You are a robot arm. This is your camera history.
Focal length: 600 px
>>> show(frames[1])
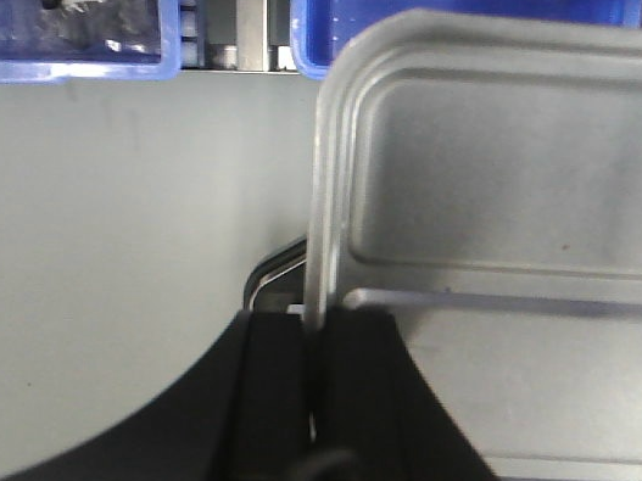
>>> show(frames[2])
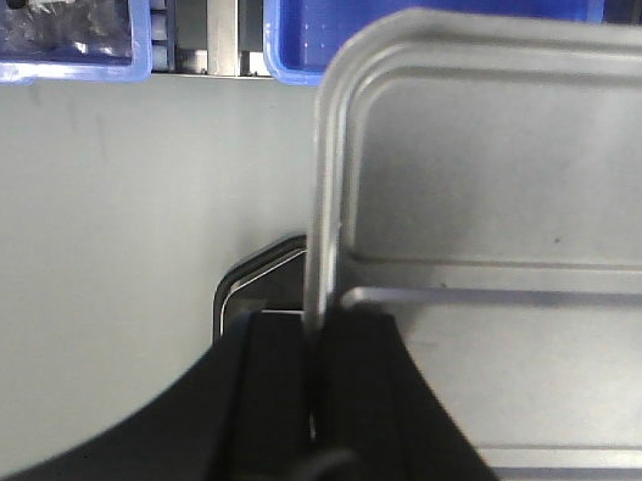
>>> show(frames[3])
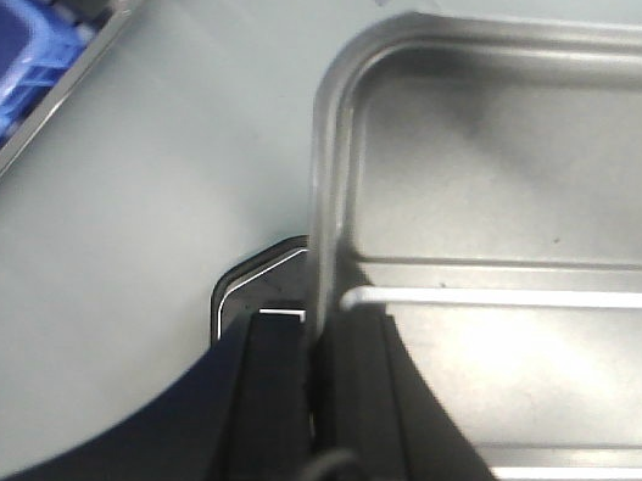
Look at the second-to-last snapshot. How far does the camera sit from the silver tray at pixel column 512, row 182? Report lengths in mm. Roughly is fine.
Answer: 131
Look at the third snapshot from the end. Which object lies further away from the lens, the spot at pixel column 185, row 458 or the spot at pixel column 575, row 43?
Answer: spot at pixel column 575, row 43
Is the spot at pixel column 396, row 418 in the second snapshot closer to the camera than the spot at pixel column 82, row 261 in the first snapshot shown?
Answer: Yes.
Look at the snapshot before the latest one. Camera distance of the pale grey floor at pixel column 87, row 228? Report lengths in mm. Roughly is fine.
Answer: 960
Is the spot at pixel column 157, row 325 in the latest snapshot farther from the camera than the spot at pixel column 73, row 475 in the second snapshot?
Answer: Yes.
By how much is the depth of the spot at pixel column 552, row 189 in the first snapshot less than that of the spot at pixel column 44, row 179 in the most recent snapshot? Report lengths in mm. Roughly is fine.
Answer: 819
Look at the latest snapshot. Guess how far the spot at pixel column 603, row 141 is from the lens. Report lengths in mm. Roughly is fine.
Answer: 142
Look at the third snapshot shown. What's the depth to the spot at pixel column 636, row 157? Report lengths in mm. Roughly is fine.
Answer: 143
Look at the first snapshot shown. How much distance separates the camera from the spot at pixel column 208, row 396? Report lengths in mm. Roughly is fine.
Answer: 85
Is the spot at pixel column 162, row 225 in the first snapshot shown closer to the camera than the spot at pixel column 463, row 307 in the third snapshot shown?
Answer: No.
